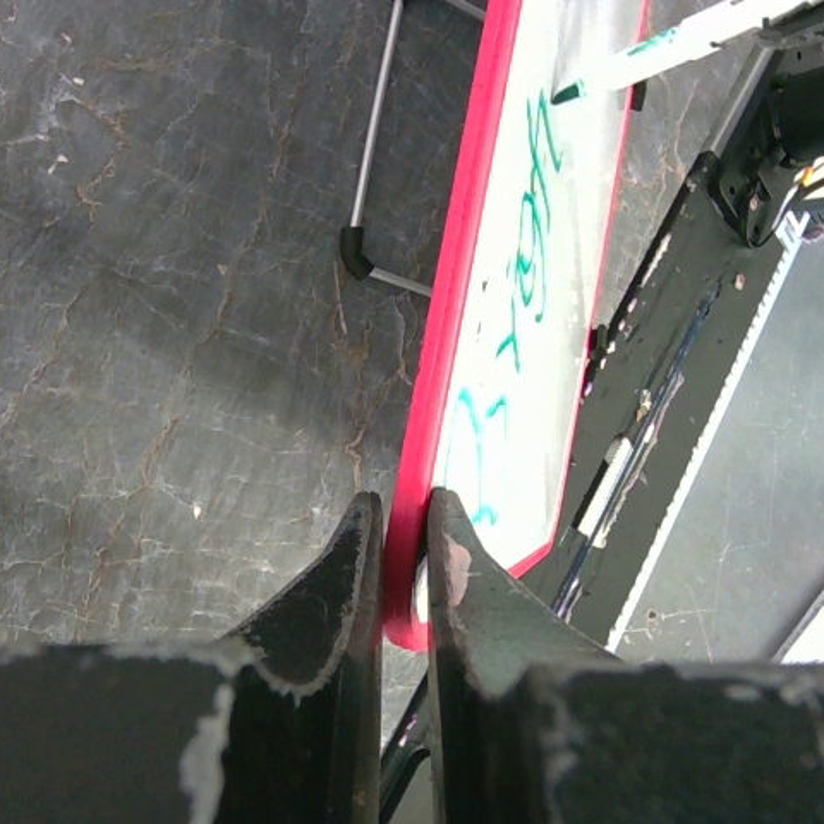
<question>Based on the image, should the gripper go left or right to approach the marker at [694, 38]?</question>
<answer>right</answer>
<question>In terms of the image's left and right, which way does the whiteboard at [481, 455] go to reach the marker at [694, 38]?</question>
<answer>right</answer>
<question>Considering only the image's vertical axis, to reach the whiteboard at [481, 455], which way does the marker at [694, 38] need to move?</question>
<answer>down</answer>
